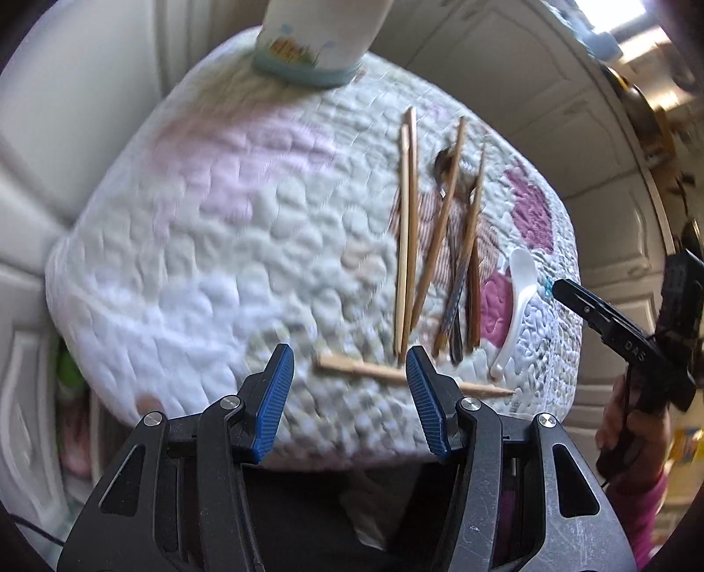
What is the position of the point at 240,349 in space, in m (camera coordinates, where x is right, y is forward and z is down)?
(-0.063, 0.147, 0.035)

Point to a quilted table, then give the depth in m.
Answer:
(211,246), 0.150 m

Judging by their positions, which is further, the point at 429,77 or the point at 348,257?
the point at 429,77

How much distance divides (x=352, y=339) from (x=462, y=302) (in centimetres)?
10.6

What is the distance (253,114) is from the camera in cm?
17.1

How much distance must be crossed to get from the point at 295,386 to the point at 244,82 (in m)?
0.245

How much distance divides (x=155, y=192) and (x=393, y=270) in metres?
0.174

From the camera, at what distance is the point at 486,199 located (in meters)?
0.257

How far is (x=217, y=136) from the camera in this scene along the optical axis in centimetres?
15.7

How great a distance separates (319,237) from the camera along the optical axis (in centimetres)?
17.6

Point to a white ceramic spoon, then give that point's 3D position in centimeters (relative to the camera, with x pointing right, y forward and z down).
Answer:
(517, 290), at (17.4, 24.0, 0.2)

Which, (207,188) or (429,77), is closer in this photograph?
(207,188)

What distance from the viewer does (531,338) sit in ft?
0.831

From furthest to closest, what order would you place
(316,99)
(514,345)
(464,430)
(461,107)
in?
(461,107) → (514,345) → (316,99) → (464,430)

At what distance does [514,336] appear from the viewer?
0.737 feet

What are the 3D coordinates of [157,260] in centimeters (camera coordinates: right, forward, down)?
(-11.6, 13.5, -1.7)

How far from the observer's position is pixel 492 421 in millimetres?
66

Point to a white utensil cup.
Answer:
(317, 39)

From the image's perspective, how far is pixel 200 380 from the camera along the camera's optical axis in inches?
5.28

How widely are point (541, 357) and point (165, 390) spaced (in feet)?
1.203
